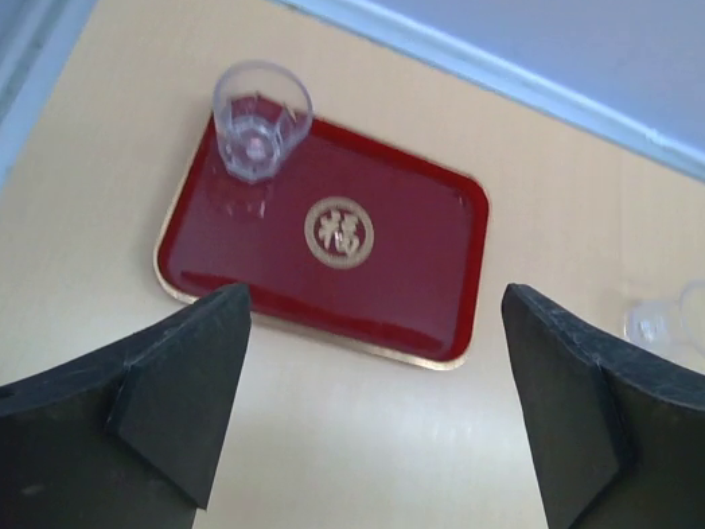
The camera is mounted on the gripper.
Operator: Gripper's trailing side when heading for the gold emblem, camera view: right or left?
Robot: right
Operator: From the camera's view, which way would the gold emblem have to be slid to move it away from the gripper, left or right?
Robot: left
